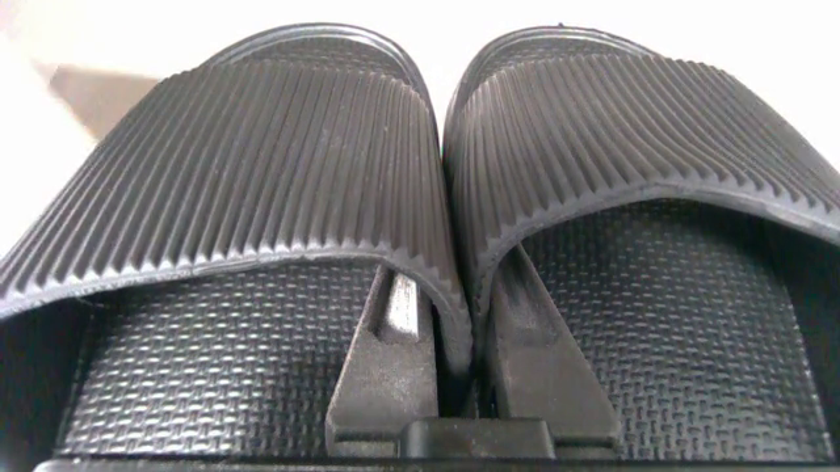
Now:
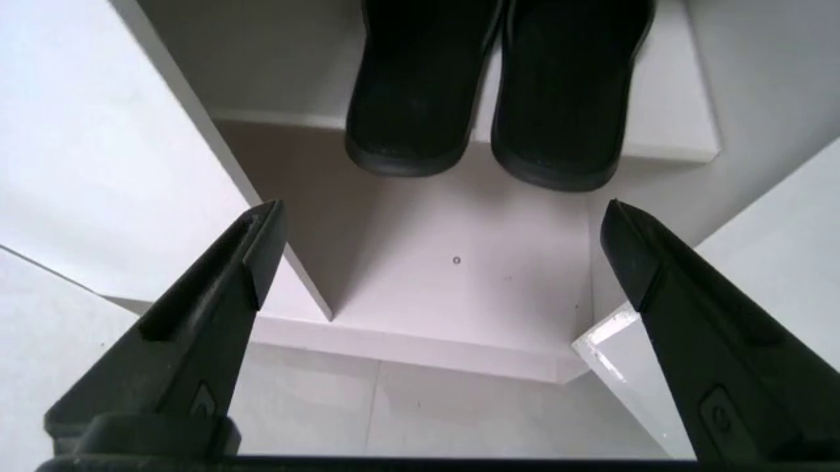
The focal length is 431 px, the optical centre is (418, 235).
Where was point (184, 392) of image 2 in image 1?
on the gripper
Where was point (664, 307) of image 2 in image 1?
on the gripper
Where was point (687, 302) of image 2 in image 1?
on the gripper
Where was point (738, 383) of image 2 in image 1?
on the gripper
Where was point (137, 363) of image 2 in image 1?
on the gripper
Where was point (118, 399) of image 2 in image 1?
on the gripper
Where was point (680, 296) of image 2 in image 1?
on the gripper
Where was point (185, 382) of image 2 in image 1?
on the gripper
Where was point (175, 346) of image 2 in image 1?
on the gripper
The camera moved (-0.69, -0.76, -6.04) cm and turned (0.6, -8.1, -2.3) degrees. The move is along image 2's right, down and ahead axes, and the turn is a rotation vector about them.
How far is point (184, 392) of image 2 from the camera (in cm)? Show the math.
Same point in image 1: it moves with the camera, so can't triangulate
Depth ≈ 7.1 cm
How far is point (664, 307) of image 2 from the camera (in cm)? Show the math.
Same point in image 1: it moves with the camera, so can't triangulate
Depth ≈ 9.8 cm
